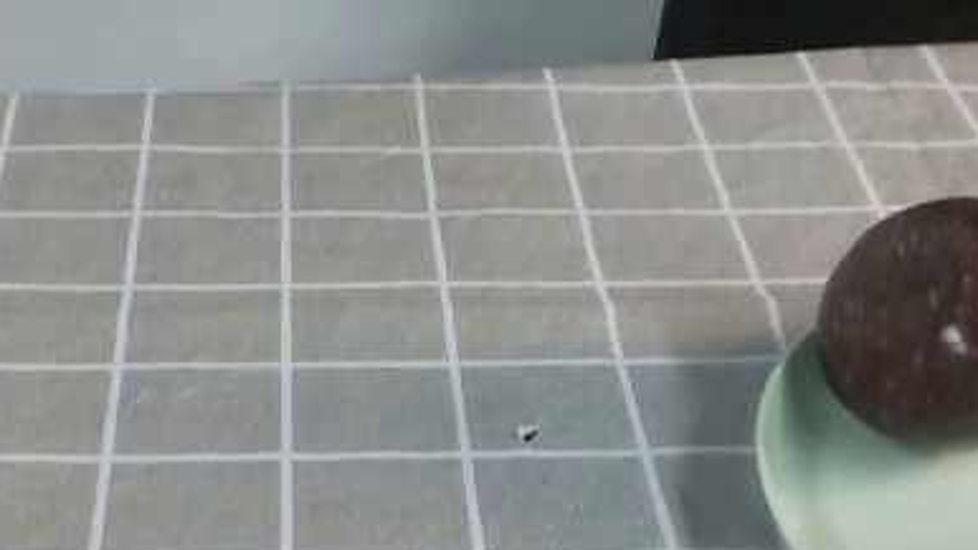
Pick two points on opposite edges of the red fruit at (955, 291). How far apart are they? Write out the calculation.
True size ~ 6.4 cm
Edges: (955, 198), (955, 447)
Apparent size = 447 - 198 = 249 px
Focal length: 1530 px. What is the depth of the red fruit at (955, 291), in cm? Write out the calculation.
Depth = focal length * true size / apparent size = 1530 * 6.4 / 249 = 39.3 cm
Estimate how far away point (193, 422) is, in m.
0.43
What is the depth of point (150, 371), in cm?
45.1
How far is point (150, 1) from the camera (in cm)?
84.6
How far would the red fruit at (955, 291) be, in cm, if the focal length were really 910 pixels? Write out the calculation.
Depth = focal length * true size / apparent size = 910 * 6.4 / 249 = 23.4 cm
